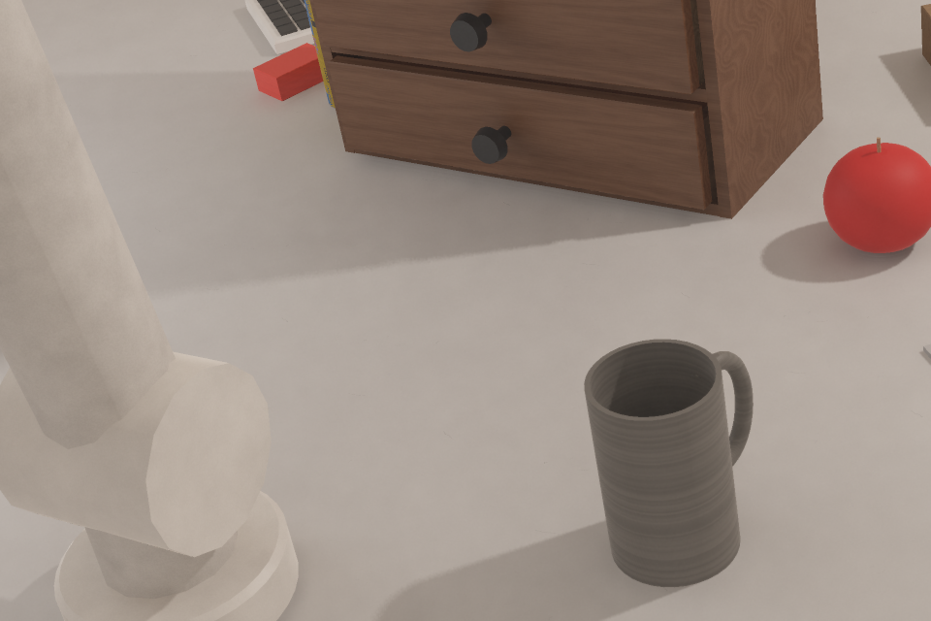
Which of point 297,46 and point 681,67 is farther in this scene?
point 297,46

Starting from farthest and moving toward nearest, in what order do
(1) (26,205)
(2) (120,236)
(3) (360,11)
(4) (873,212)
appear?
(3) (360,11), (4) (873,212), (2) (120,236), (1) (26,205)

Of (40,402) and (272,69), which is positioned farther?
(272,69)

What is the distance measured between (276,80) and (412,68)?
0.751ft

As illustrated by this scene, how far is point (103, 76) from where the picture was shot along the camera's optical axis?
1.614 meters

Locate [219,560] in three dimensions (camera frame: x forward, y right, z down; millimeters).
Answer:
(922, -133, 135)

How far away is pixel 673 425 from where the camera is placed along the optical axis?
84.4 centimetres

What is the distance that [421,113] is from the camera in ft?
4.275

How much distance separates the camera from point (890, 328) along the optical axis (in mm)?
1060

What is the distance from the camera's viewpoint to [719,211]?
1.204 m

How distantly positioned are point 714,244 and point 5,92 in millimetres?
575

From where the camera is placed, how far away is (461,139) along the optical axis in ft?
4.246

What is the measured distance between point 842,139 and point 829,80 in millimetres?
100

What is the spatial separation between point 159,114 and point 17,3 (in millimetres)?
777

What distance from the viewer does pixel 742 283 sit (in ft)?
3.710

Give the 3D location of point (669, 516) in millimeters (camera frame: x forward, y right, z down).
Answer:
(875, 105, 106)

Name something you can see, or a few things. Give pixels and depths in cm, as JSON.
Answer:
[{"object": "block", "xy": [289, 73], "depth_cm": 149.1}]

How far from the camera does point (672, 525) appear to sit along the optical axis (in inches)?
34.56
